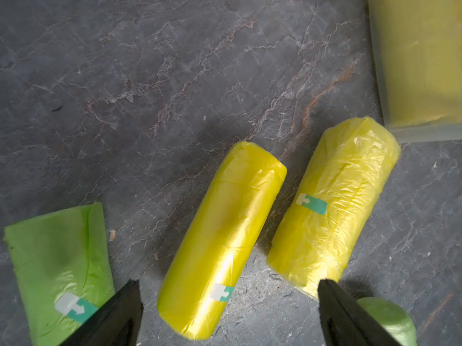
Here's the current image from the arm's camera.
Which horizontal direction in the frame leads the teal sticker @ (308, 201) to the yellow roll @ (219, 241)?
left
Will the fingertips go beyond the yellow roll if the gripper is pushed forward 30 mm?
no
